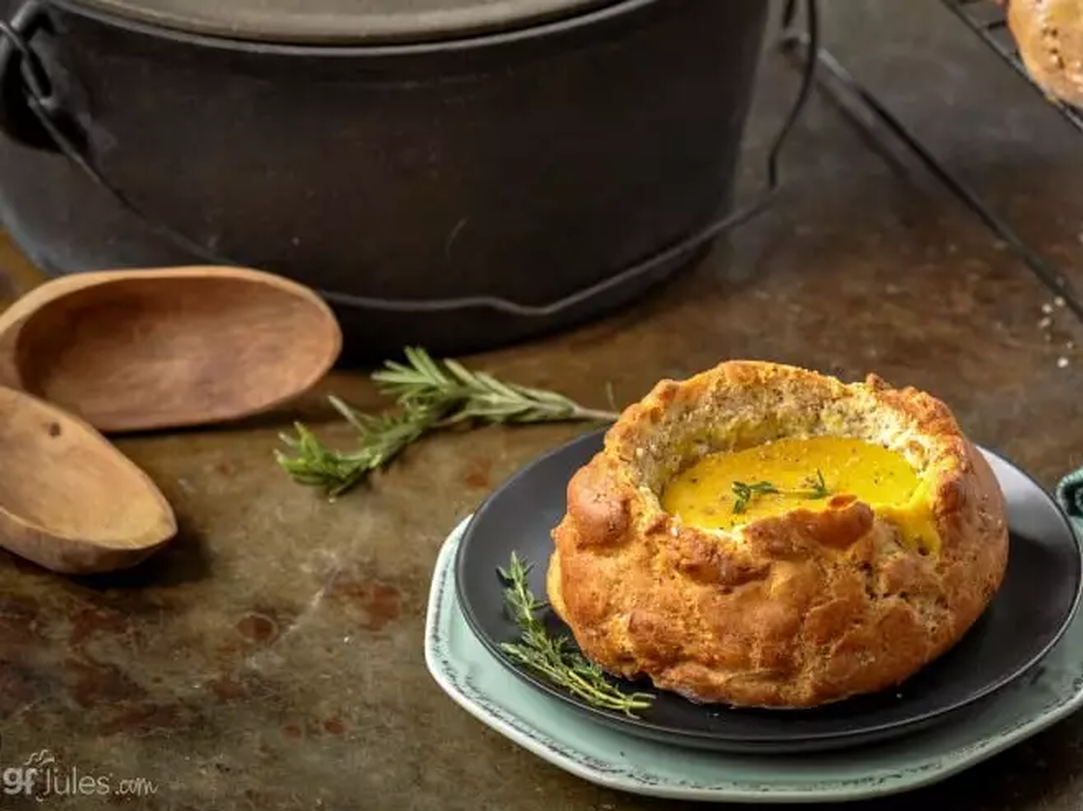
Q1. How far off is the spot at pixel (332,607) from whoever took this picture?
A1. 95.2 centimeters or so.

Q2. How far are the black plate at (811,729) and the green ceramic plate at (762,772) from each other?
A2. I'd say 2.0 centimeters.

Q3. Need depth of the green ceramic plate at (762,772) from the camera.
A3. Approximately 83.3 centimeters.

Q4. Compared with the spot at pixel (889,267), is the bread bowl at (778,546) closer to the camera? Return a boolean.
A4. True

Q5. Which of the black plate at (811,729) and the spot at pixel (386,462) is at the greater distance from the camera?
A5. The spot at pixel (386,462).

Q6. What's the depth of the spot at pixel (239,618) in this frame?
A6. The spot at pixel (239,618) sits about 94.4 centimeters away.

